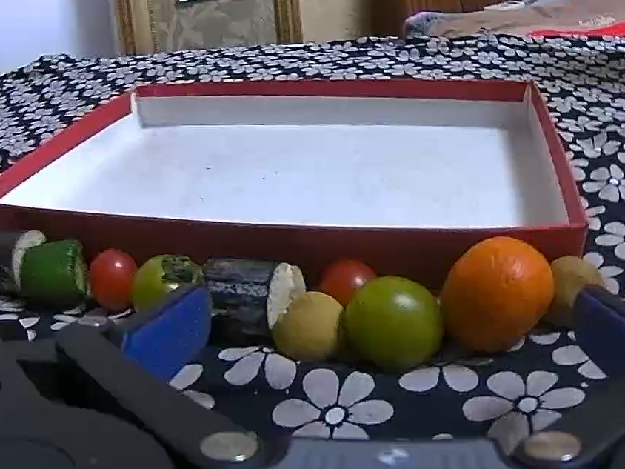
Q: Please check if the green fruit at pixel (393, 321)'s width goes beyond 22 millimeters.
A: Yes
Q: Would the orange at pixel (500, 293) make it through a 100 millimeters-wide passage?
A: Yes
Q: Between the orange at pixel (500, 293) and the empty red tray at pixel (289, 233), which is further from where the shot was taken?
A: Looks like the empty red tray.
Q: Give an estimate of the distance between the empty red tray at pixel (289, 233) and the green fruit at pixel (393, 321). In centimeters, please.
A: It's about 6.8 centimeters.
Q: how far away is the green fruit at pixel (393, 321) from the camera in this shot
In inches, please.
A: 7.1 inches.
